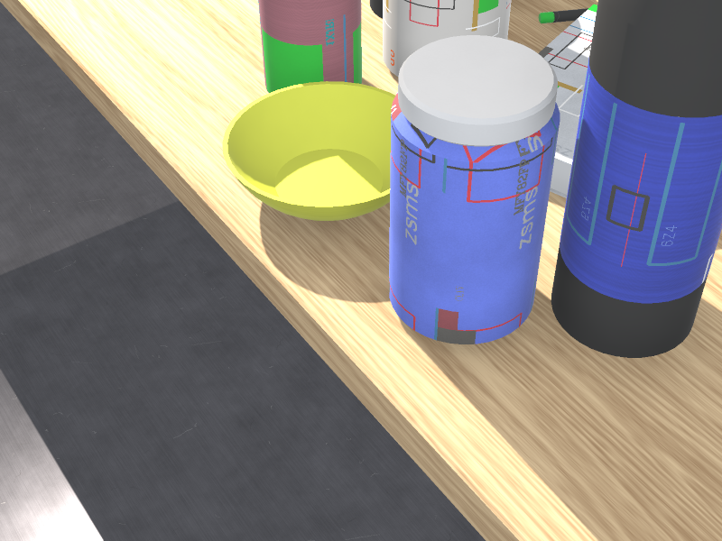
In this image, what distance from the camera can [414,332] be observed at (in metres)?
0.564

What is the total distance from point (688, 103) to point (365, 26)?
0.389m

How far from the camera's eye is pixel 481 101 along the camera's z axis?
467mm

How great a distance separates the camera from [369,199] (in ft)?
1.930

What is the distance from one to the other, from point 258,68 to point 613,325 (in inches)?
13.29

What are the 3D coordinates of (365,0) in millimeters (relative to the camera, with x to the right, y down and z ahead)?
(4, -207, 817)

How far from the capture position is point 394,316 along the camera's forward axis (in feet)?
1.879

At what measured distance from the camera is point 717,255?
1.985ft

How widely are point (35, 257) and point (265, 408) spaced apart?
1.595 feet

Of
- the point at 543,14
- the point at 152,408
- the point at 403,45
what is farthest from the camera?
the point at 152,408

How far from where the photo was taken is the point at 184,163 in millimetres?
671

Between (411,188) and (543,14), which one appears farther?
(543,14)

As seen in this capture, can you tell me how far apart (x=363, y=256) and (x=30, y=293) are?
1.117 m

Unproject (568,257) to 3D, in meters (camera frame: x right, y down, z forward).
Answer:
(0.104, -0.007, 0.537)

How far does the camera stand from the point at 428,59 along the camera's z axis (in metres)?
0.493

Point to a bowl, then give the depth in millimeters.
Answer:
(315, 150), 673 millimeters

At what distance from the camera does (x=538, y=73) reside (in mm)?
483

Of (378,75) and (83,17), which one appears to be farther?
(83,17)
